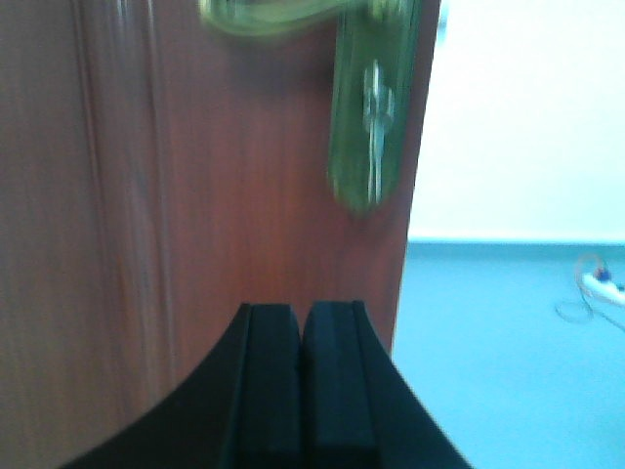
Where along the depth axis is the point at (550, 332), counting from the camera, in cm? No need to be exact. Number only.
193
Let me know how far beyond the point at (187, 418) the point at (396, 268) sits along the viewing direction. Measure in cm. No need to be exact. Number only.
34
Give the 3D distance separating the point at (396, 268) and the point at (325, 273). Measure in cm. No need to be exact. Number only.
8
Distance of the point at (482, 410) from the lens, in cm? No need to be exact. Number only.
152
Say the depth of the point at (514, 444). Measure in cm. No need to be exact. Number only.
140
